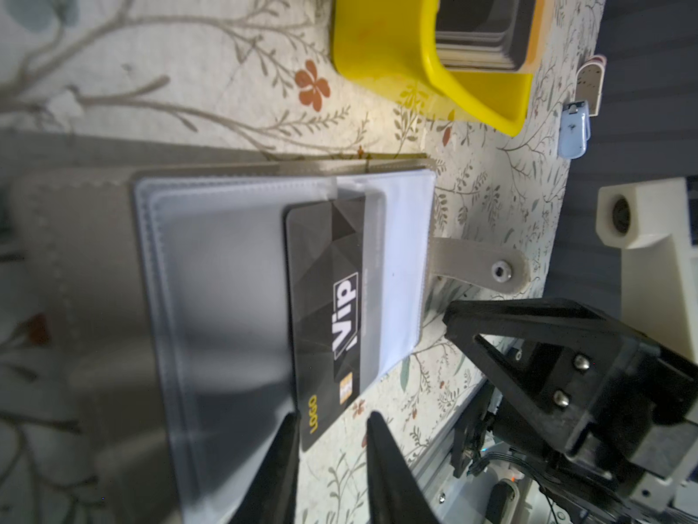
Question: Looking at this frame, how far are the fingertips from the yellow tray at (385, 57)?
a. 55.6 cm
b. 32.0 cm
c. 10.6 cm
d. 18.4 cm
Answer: c

